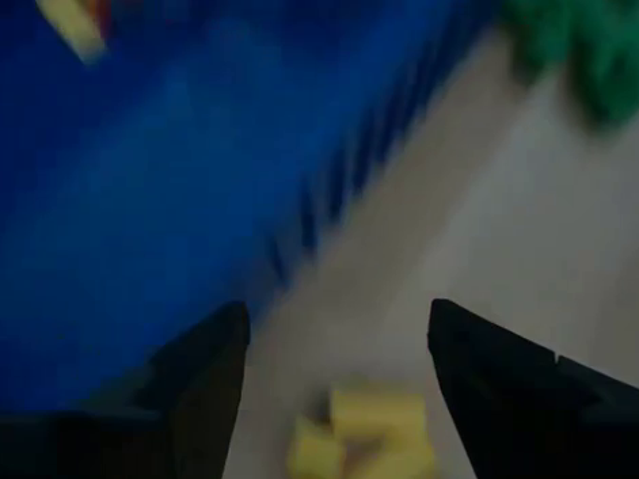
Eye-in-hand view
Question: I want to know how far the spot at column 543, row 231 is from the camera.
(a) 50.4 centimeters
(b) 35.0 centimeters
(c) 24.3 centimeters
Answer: (b) 35.0 centimeters

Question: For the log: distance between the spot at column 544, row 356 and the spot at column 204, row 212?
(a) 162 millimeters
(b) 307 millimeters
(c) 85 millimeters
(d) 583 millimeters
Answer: (b) 307 millimeters

